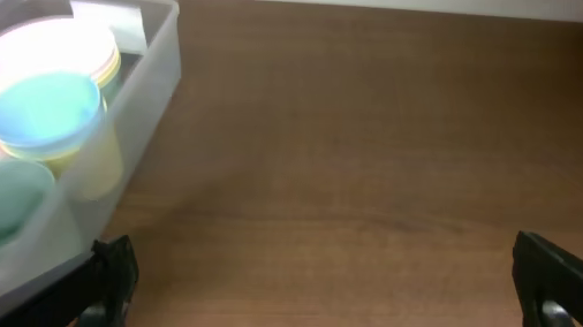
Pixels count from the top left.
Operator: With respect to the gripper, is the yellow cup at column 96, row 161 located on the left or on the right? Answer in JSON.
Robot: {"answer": "left"}
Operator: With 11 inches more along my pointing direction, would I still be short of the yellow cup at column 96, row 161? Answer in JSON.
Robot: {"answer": false}
